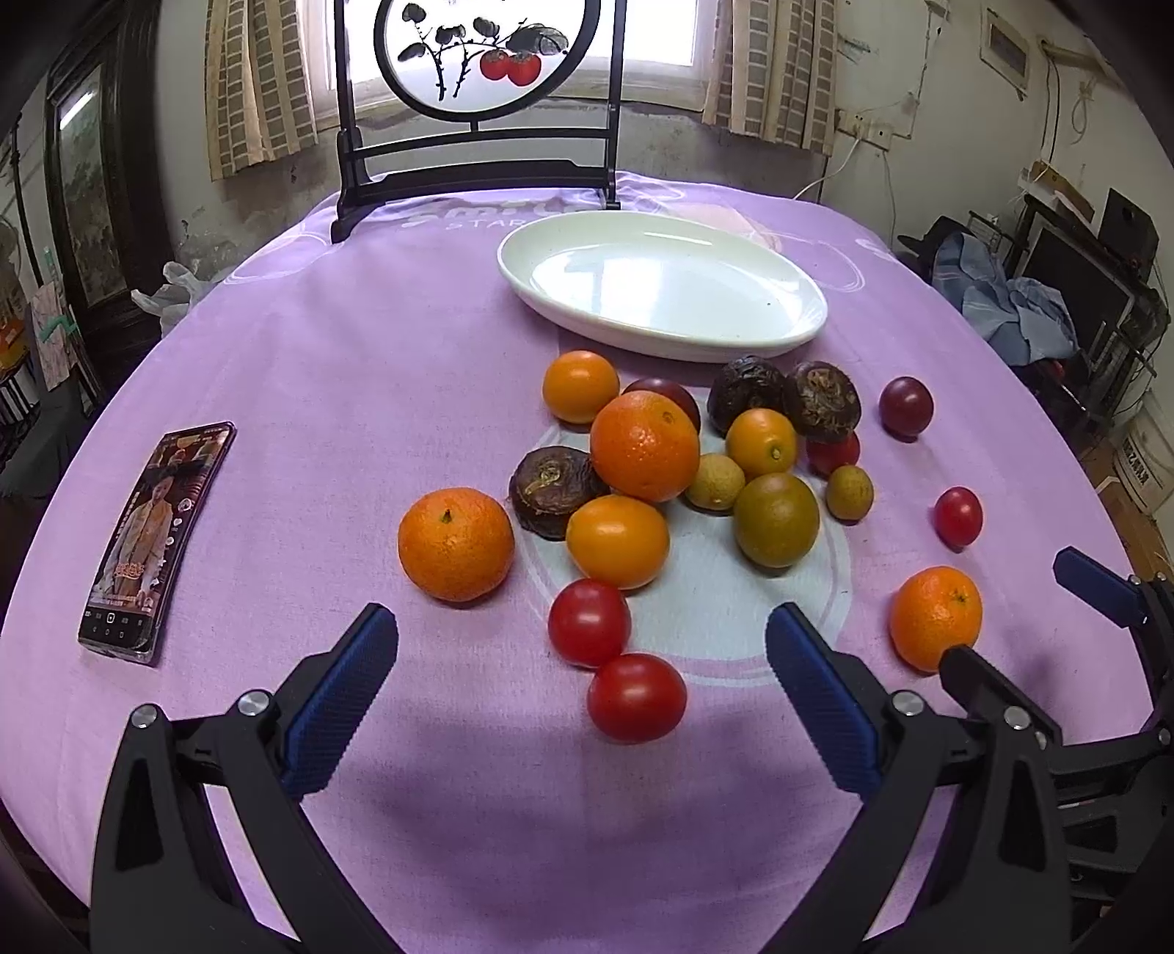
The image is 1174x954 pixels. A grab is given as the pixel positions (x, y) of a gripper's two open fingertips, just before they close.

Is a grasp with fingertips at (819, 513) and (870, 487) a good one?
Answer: Yes

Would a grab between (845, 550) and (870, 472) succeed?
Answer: Yes

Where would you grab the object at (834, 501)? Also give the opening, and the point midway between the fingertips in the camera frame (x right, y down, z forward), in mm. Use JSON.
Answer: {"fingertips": [[813, 506], [883, 511]], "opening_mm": 44, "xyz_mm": [133, 12, 194]}

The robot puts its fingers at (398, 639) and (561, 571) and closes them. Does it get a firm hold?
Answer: No

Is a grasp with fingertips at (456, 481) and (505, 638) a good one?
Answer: Yes

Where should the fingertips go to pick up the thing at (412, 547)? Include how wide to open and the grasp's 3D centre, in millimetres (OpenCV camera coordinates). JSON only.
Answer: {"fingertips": [[384, 585], [538, 527]], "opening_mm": 66, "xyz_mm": [-46, 29, 170]}

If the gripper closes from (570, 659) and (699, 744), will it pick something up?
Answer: Yes

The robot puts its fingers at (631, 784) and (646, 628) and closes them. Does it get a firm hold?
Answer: Yes

